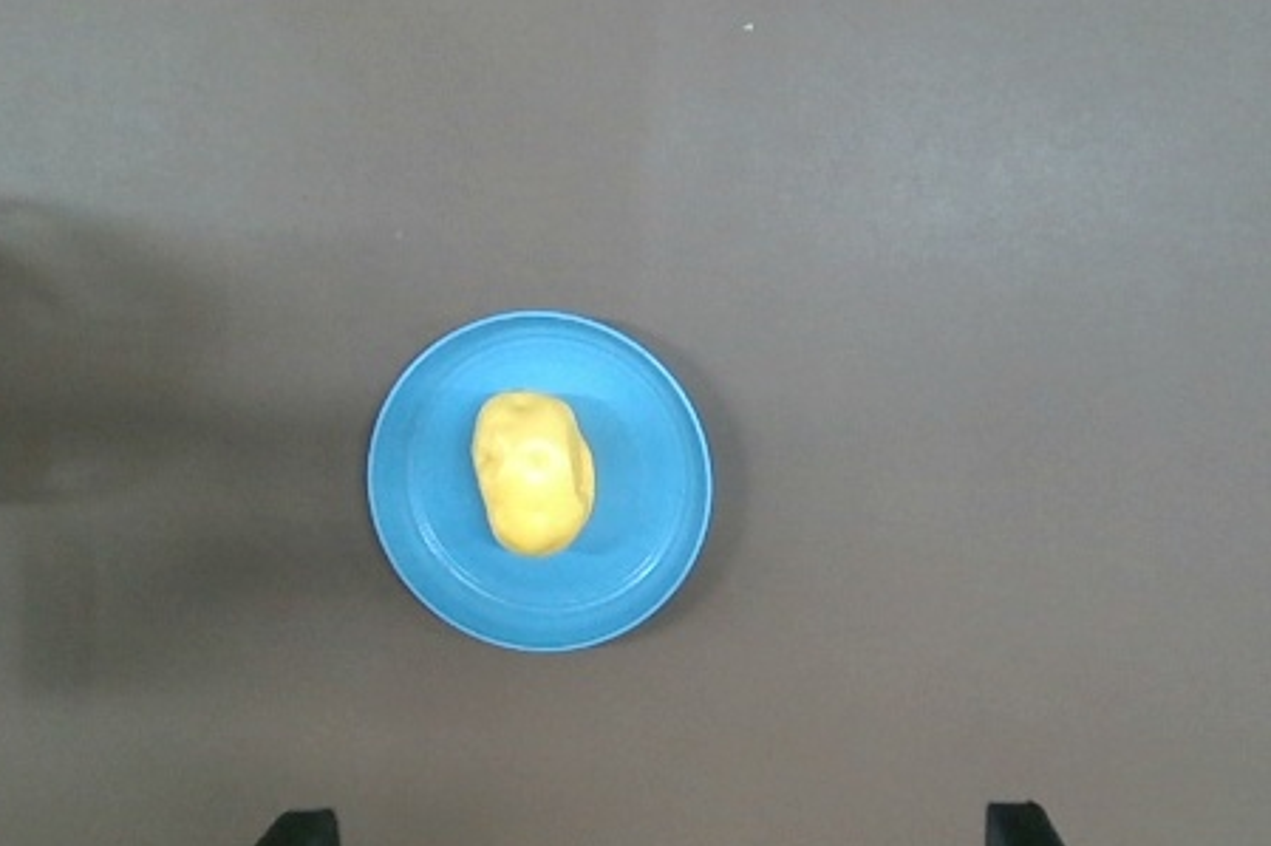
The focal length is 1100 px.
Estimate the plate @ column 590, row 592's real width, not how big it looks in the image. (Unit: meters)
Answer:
Approx. 0.199m.
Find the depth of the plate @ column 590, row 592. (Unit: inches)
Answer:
Approx. 25.6in.
